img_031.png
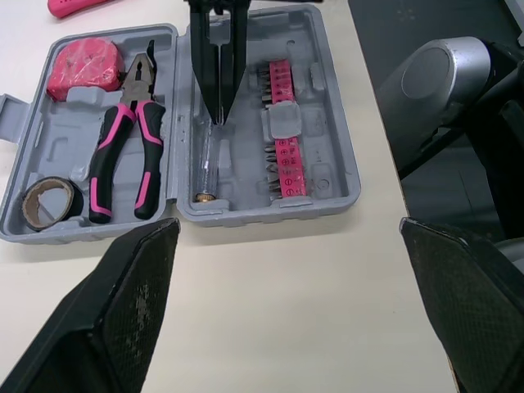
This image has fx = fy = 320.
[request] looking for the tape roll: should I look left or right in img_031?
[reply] Left
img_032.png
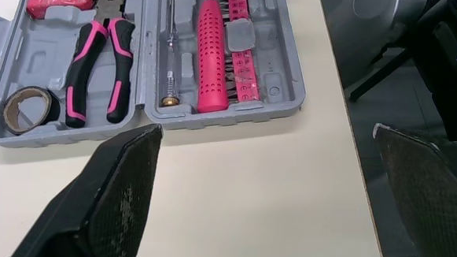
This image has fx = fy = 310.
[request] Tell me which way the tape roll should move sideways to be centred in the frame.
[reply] Right
